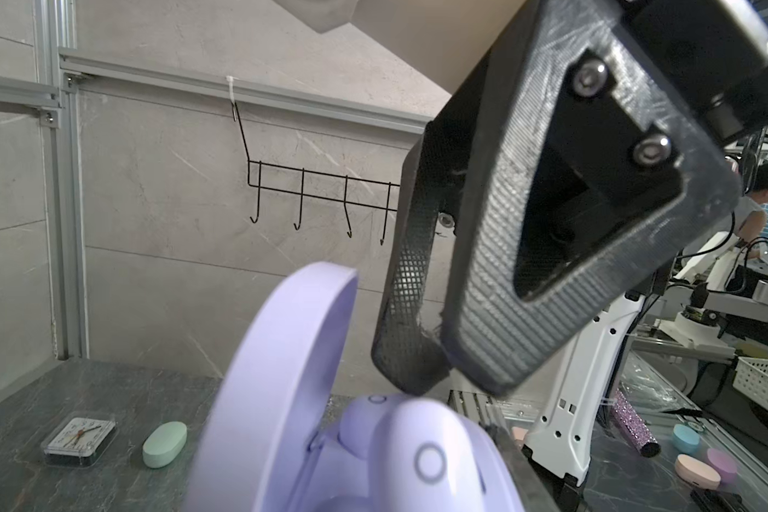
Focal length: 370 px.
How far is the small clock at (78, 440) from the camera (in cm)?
45.9
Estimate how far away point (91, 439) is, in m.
0.482
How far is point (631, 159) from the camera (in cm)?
8.9
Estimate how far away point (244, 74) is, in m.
0.605
